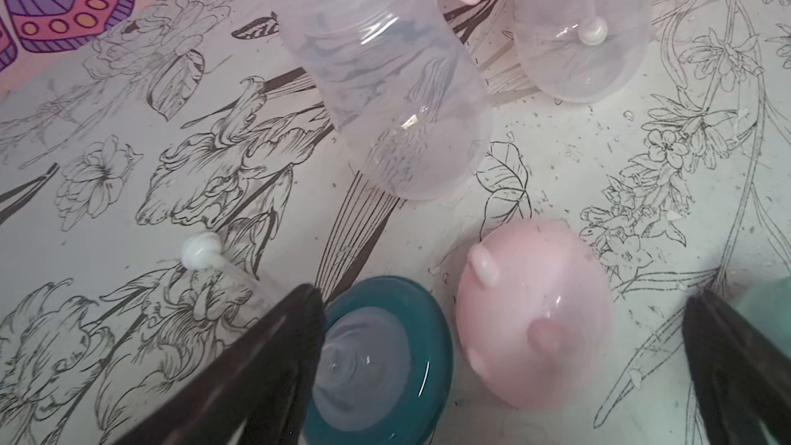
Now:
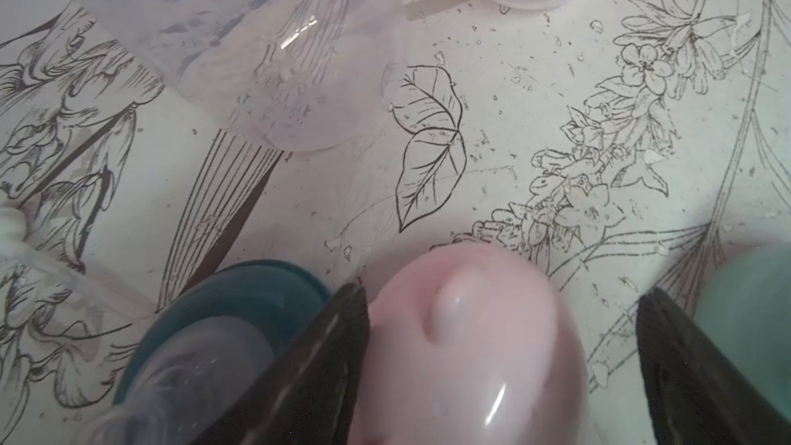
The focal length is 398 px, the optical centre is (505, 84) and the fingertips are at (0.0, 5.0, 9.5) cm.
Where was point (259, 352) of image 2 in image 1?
[398, 329]
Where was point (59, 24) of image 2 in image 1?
[238, 105]
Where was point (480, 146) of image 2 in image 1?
[541, 203]
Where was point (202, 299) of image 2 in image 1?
[358, 295]
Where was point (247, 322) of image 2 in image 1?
[388, 311]
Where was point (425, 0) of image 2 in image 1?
[498, 93]
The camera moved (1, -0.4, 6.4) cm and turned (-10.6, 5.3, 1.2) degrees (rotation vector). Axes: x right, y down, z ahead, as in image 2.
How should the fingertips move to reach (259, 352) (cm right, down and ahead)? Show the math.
Match in image 1: (398, 329)
Lens distortion: small
Without the rotation = (398, 329) rotated by (10.6, -5.3, -1.2) degrees = (373, 244)
Shift in x = 373 - 259 = 114 px
Pixels from centre = 373 - 505 = -132 px
Depth = (focal length · move right - pixels from centre · move ahead) / shift = (398 · 1 - (-132) · 6.4) / 114 = (398 - (-844.8)) / 114 = 1242.8 / 114 = 10.9 cm
Right of the camera ≈ -6.7 cm
Down from the camera ≈ 6.9 cm
From the fingertips = (right, down, depth) - fingertips = (-6.7, 6.9, 10.9) - (0.0, 5.0, 9.5) = (-6.7, 1.9, 1.4) cm
Is that point where the fingertips would close? no
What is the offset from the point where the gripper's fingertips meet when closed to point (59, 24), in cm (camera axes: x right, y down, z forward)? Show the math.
Match in image 1: (238, 105)
Lens distortion: small
Without the rotation = (238, 105) rotated by (10.6, -5.3, -1.2) degrees = (179, 36)
Shift in x = 179 - 59 = 120 px
Pixels from centre = 179 - 505 = -326 px
Depth = (focal length · move right - pixels from centre · move ahead) / shift = (398 · 1 - (-326) · 6.4) / 120 = (398 - (-2086.4)) / 120 = 2484.4 / 120 = 20.7 cm
Right of the camera ≈ -23.3 cm
Down from the camera ≈ -2.9 cm
From the fingertips = (right, down, depth) - fingertips = (-23.3, -2.9, 20.7) - (0.0, 5.0, 9.5) = (-23.3, -7.9, 11.2) cm
Is that point where the fingertips would close? no
